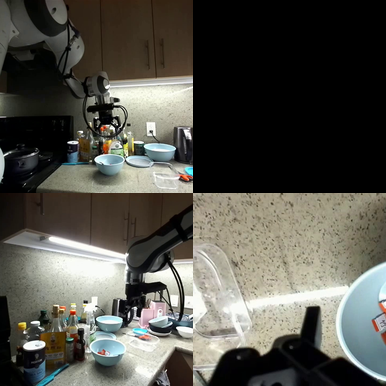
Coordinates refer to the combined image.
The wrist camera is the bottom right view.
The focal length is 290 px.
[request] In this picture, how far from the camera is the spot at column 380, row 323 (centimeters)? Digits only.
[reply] 41.1
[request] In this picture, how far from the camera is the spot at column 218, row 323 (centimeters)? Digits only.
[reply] 50.4
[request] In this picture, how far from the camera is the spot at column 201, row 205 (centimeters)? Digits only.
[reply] 41.8
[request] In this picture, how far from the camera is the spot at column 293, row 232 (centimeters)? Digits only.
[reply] 40.2
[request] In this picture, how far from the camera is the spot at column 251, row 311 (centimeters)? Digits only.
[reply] 48.0
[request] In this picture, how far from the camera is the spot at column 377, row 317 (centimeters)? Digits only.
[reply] 41.0
